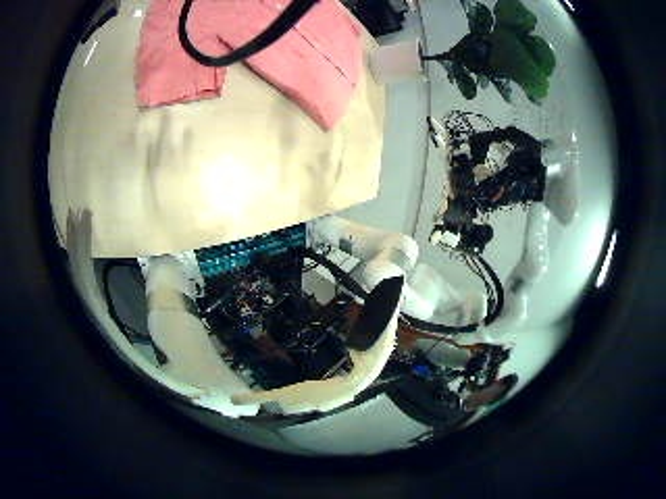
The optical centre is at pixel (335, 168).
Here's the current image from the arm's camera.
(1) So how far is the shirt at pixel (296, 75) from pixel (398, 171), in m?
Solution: Somewhere around 1.003 m.
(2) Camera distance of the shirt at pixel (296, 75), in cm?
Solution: Estimated at 33.1 cm.
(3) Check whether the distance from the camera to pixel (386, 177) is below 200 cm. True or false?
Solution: True
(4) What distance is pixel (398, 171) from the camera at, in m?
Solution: I'd estimate 1.127 m.
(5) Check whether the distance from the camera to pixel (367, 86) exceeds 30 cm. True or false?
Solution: True
